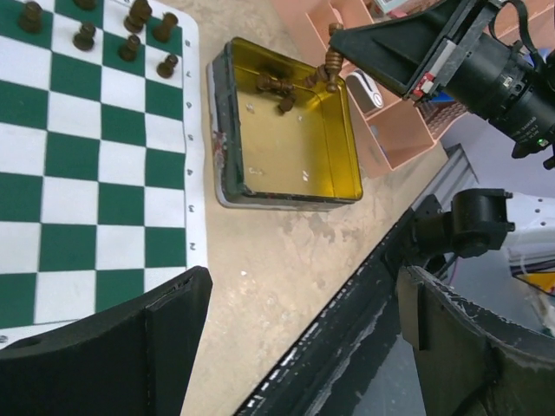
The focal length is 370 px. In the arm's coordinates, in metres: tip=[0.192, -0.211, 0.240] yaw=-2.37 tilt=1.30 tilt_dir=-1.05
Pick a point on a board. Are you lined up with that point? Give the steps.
Board: pixel (81, 198)
Going straight down, the gripper lands at: (135, 316)
Gap right in the image: about -0.059 m
Gap up in the image: about 0.088 m
Image right, in the arm's axes = (cos(yaw), sin(yaw)) = (cos(-2.37), sin(-2.37)) = (-0.717, -0.697)
Image up, in the arm's axes = (-sin(yaw), cos(yaw)) = (0.697, -0.717)
Move = gap right * image right + gap up * image up = -0.059 * (-0.717, -0.697) + 0.088 * (0.697, -0.717) = (0.104, -0.022) m
Target = tip + move = (0.192, -0.211) + (0.104, -0.022) = (0.296, -0.233) m
Distance to move = sqrt(0.104^2 + (-0.022)^2) = 0.106 m
Lined up (within 0.02 m)? 0.106 >= 0.02, so no
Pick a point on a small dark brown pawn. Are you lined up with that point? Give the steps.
Small dark brown pawn: pixel (127, 51)
Going straight down, the gripper lands at: (135, 316)
Gap right in the image: about -0.056 m
Gap up in the image: about 0.232 m
Image right, in the arm's axes = (cos(yaw), sin(yaw)) = (cos(-2.37), sin(-2.37)) = (-0.717, -0.697)
Image up, in the arm's axes = (-sin(yaw), cos(yaw)) = (0.697, -0.717)
Move = gap right * image right + gap up * image up = -0.056 * (-0.717, -0.697) + 0.232 * (0.697, -0.717) = (0.202, -0.127) m
Target = tip + move = (0.192, -0.211) + (0.202, -0.127) = (0.394, -0.338) m
Distance to move = sqrt(0.202^2 + (-0.127)^2) = 0.239 m
Lined up (within 0.02 m)? 0.239 >= 0.02, so no
